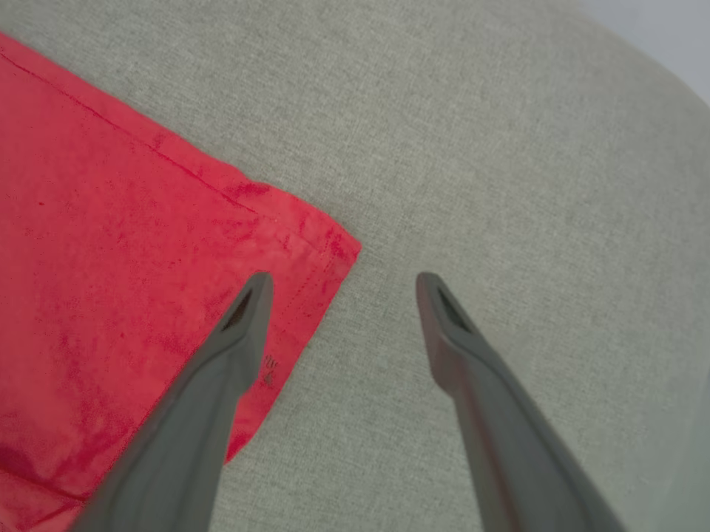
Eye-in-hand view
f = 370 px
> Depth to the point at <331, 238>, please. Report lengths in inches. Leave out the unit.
7.1
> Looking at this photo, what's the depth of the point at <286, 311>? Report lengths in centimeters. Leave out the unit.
17.7
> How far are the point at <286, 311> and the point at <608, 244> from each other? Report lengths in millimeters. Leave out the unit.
203
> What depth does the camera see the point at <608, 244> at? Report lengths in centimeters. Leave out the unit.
22.9
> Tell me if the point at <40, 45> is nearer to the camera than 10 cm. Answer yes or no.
no
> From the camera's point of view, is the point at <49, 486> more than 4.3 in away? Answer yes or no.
yes
